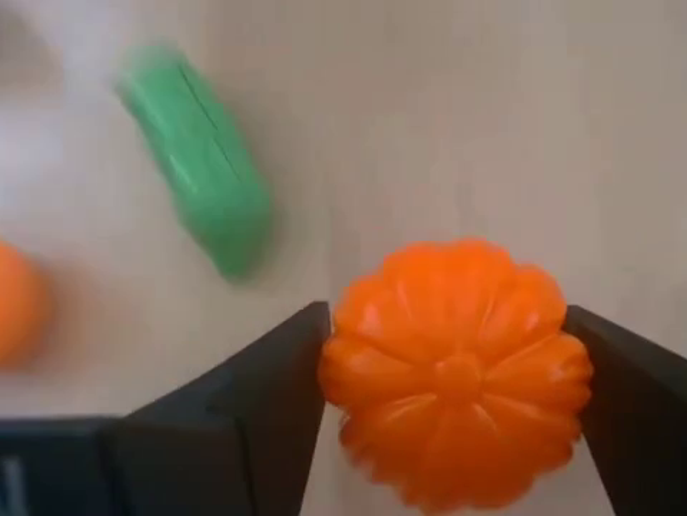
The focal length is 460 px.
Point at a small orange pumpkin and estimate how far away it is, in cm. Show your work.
Position in the image: (452, 369)
Endpoints: (340, 429), (561, 328)
Apparent size = √((561 - 340)² + (429 - 328)²) = 243 px
Real size ≈ 4.6 cm
Depth = focal length · real size / apparent size = 460 · 4.6 / 243 = 8.7 cm
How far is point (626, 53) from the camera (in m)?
0.17
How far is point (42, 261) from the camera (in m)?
0.18
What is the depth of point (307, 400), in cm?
8.5
